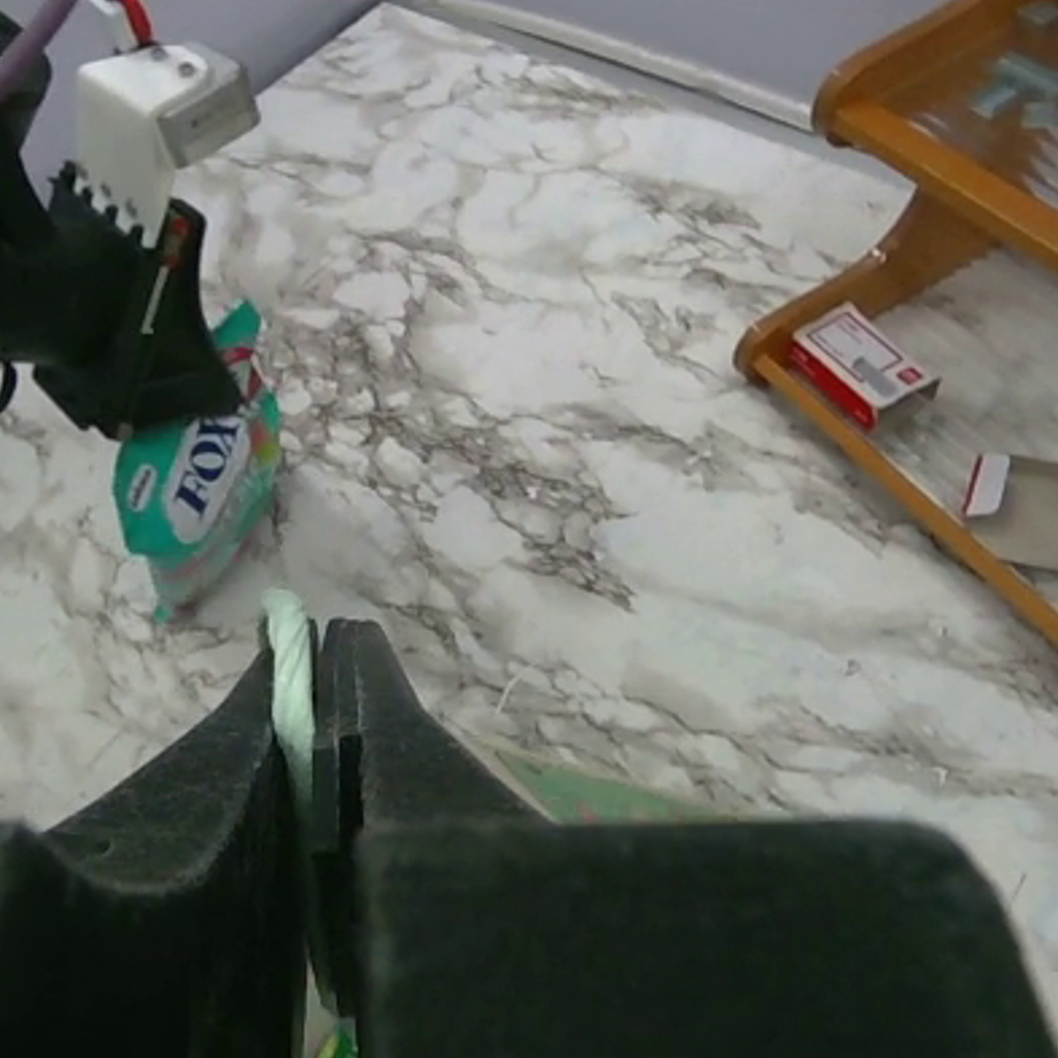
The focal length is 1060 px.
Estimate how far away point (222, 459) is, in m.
0.50
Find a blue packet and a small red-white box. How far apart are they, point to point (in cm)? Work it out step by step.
Blue packet: at (192, 483), depth ≈ 49.5 cm
Small red-white box: at (838, 351), depth ≈ 54.6 cm
Gap in the image plane ≈ 33.2 cm
Depth gap = 54.6 - 49.5 = 5.1 cm
Straight-line distance = √(gap in the image plane² + depth gap²) = √(33.2² + 5.1²) = 33.6 cm
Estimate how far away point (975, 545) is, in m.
0.47
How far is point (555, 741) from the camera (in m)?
0.50
